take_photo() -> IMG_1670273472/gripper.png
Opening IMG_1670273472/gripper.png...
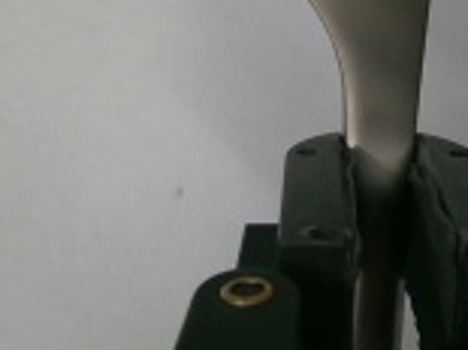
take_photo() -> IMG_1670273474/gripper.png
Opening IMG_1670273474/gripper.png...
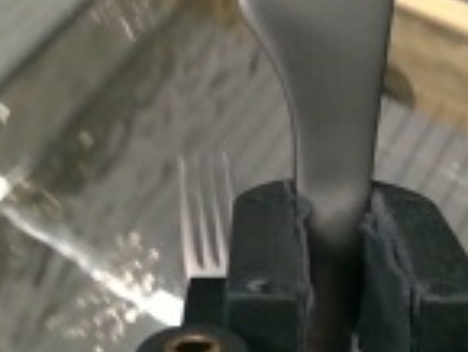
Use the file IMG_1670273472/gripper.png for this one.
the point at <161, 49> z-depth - 6.5 inches
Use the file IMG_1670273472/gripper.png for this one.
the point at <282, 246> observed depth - 2.9 inches
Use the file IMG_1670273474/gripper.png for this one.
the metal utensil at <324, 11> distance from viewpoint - 3.3 inches
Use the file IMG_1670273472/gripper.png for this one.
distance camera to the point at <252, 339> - 2.5 inches
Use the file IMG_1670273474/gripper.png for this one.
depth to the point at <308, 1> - 3.3 inches
